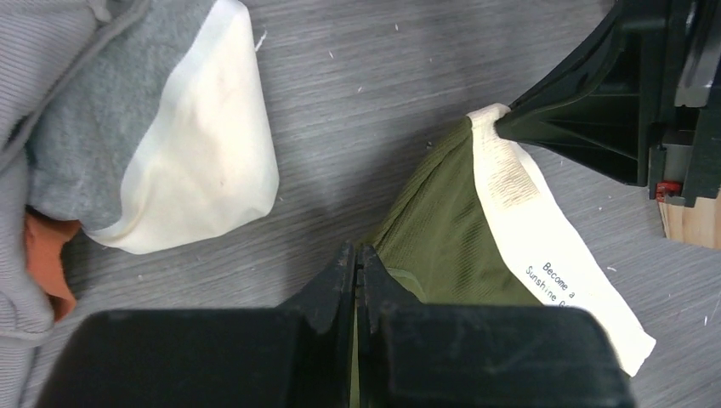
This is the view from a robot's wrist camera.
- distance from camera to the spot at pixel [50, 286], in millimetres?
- Roughly 153 millimetres.
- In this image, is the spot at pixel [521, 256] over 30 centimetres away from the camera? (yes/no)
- No.
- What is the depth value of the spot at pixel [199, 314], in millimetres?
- 34 millimetres.
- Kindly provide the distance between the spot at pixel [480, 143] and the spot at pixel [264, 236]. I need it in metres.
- They're about 0.138 metres apart.
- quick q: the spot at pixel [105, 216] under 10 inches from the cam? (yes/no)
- Yes.
